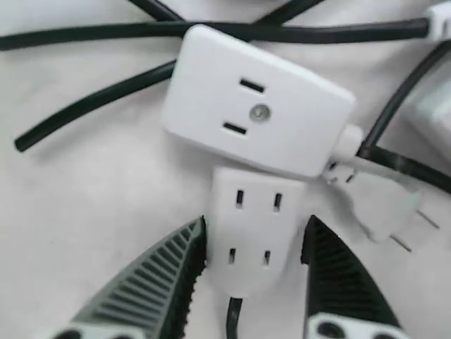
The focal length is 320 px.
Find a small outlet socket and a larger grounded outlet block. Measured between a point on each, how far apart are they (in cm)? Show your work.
Small outlet socket: at (251, 205), depth ~ 10.2 cm
Larger grounded outlet block: at (258, 114), depth ~ 8.8 cm
Difference in the image plane ~ 2.7 cm
Depth difference = 10.2 - 8.8 = 1.4 cm
Distance = sqrt(difference in the image plane**2 + depth difference**2) = sqrt(2.7**2 + 1.4**2) = 3.0 cm
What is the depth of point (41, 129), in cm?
10.3
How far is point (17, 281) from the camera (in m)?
0.141
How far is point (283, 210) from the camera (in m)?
0.103
